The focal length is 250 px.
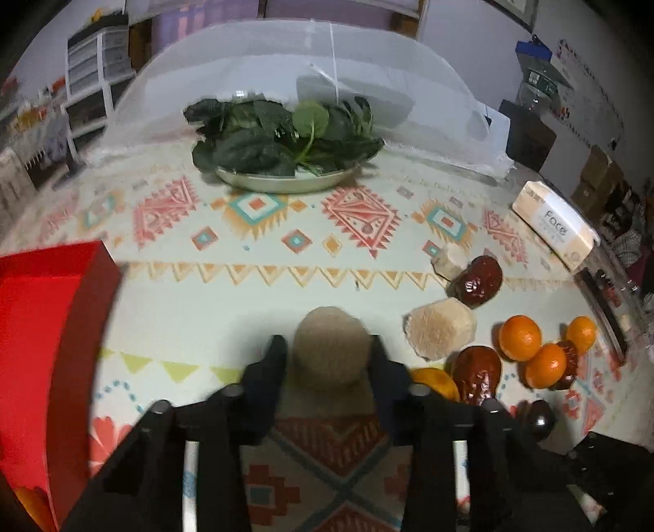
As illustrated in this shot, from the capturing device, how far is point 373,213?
0.218m

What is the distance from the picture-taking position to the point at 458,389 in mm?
108

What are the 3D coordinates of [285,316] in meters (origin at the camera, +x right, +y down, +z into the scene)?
(-0.023, 0.023, 0.143)

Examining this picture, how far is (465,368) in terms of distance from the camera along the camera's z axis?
0.110 metres

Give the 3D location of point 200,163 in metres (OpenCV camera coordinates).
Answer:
(-0.120, -0.107, 0.200)

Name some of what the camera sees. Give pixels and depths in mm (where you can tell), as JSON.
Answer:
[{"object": "white mesh food cover", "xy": [368, 74]}, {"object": "metal plate", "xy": [286, 182], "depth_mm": 203}, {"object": "red box", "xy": [37, 327]}, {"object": "table", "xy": [286, 254], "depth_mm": 173}]

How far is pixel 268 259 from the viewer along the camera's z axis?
16.8cm

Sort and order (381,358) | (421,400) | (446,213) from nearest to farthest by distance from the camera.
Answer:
(421,400)
(381,358)
(446,213)

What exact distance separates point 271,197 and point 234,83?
0.991 feet

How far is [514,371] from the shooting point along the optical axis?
0.134m

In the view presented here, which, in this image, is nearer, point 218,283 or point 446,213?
point 218,283

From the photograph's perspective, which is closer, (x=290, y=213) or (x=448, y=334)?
(x=448, y=334)

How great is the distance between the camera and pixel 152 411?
0.197 feet

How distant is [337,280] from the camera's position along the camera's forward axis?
0.539 feet

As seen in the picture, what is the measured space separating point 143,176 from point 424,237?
12.45 inches

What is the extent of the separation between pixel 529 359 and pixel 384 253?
13.5 cm

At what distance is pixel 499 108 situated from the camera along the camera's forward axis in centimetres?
103.1

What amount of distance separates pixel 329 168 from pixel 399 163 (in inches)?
5.44
